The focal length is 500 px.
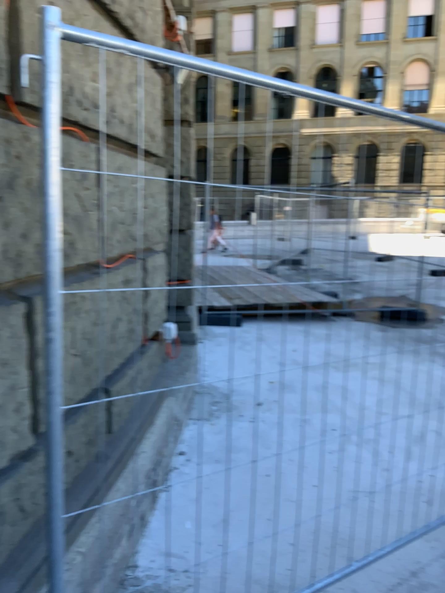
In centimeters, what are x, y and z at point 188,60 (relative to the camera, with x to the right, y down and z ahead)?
(-9, -62, 132)

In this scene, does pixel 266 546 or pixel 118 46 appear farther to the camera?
pixel 266 546

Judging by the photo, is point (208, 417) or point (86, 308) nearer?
point (86, 308)

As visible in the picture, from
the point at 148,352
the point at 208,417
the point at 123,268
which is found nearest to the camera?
the point at 123,268

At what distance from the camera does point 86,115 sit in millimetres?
1847

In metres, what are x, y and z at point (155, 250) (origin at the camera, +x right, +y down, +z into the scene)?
(-0.40, -0.26, 2.91)

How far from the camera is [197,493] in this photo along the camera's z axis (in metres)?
2.90

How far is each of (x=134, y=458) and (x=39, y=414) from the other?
1.01m

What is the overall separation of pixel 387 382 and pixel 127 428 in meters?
3.01

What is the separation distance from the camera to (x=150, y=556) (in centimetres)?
238

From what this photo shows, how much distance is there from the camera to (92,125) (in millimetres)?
1921

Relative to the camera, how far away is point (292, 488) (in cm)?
304

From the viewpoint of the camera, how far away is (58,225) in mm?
1179

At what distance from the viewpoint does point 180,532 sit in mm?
2574

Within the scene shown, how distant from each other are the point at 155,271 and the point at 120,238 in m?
0.63

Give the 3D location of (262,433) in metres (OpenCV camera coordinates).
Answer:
(0.29, 1.03, 3.72)

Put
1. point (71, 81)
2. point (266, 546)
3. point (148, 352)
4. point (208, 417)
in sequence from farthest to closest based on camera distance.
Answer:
1. point (208, 417)
2. point (148, 352)
3. point (266, 546)
4. point (71, 81)

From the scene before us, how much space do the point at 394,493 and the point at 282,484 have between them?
2.18 ft

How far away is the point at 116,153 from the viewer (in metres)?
2.25

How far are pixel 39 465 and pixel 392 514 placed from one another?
2.07 meters

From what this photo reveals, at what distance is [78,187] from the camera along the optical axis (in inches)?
72.0

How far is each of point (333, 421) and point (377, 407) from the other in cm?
50

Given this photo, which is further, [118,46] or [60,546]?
[60,546]
